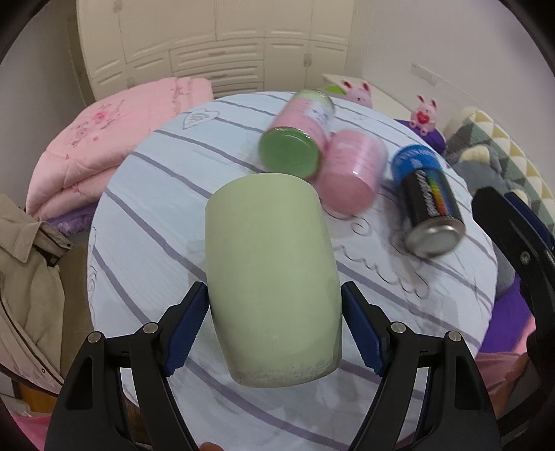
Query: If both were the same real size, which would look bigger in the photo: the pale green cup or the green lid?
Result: the pale green cup
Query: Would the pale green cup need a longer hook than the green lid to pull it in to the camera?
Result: no
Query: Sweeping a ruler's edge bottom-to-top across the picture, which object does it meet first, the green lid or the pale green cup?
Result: the pale green cup
